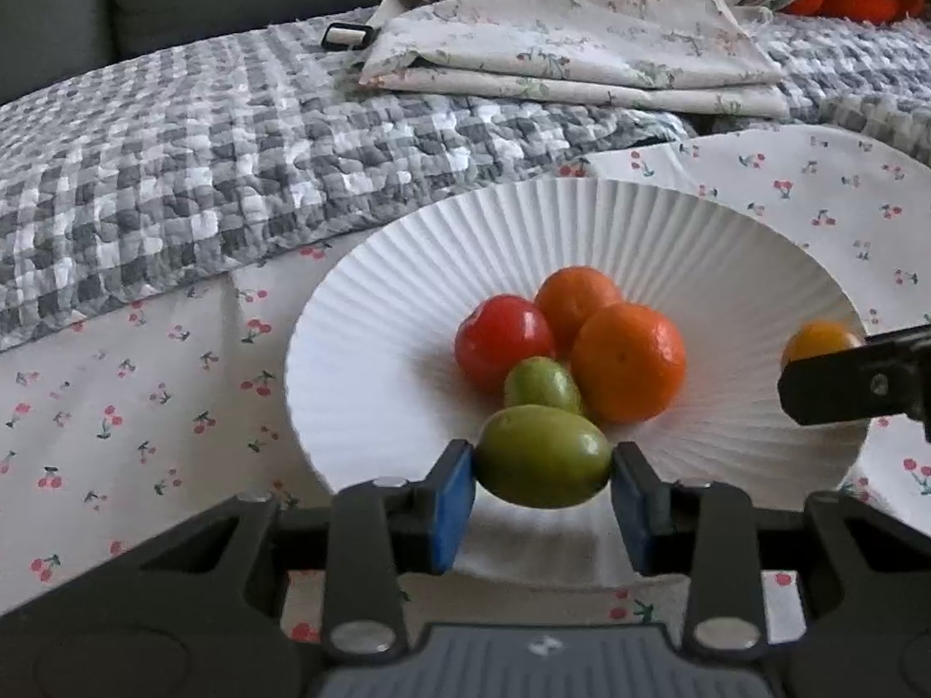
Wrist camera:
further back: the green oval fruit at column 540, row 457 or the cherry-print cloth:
The cherry-print cloth.
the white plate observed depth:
20.8 centimetres.
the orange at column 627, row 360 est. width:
3.9 centimetres.
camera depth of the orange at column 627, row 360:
20.4 centimetres.
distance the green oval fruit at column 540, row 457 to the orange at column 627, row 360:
7.7 centimetres.
